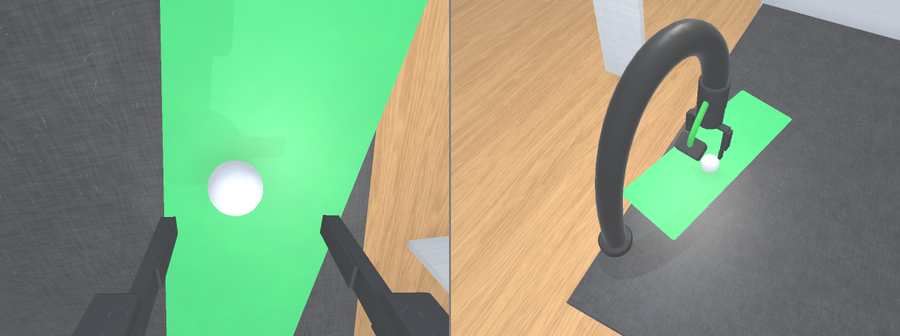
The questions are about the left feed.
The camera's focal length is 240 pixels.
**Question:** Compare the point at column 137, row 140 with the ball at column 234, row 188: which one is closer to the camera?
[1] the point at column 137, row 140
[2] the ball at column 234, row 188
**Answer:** [2] the ball at column 234, row 188

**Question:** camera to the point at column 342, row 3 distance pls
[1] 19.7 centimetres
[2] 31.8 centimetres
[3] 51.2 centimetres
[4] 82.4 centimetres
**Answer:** [1] 19.7 centimetres

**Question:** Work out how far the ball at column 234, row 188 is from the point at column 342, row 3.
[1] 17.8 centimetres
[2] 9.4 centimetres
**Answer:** [1] 17.8 centimetres

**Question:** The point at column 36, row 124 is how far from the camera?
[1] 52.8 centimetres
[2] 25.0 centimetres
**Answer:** [2] 25.0 centimetres

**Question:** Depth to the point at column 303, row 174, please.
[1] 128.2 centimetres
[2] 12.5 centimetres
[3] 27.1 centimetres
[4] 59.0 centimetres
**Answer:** [3] 27.1 centimetres

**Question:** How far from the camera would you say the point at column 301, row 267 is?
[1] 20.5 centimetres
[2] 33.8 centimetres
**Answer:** [2] 33.8 centimetres

